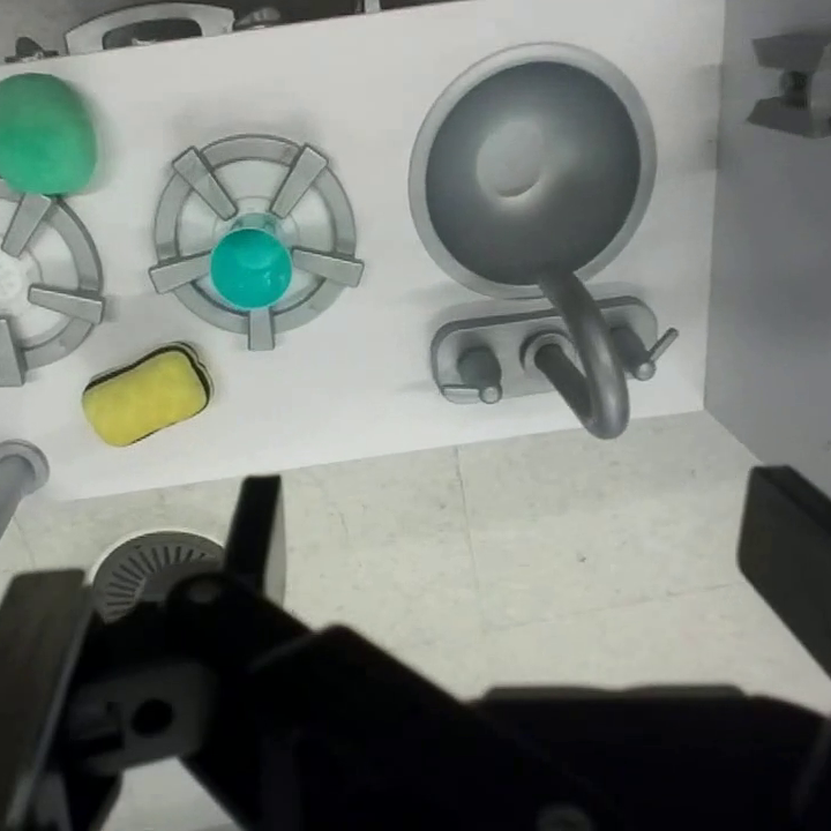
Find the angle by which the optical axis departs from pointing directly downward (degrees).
26
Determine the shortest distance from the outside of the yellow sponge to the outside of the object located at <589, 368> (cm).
21.0
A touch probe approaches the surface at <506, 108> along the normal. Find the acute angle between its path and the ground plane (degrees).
63
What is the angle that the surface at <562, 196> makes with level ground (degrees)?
29
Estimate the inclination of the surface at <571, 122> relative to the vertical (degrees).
63
